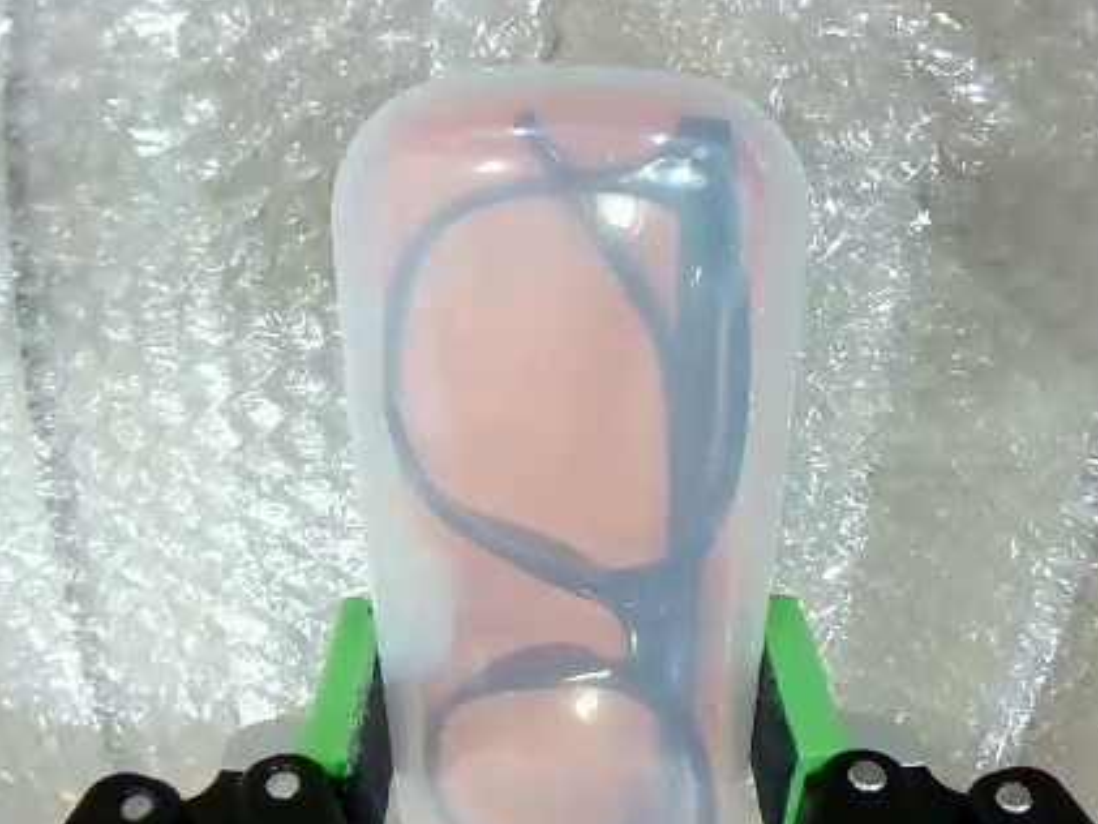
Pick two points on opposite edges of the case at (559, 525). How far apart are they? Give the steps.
Actual size ≈ 5.7 cm
Edge pixels: (366, 525), (775, 525)
Size in the image = 775 − 366 = 409 px
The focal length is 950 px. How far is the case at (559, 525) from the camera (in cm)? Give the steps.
Depth = focal length × actual size ÷ size in the image = 950 × 5.7 ÷ 409 = 13.2 cm
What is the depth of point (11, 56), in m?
0.13
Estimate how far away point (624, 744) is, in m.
0.13
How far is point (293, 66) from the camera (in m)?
0.14
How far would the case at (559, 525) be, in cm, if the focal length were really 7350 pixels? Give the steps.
Depth = focal length × actual size ÷ size in the image = 7350 × 5.7 ÷ 409 = 102.4 cm
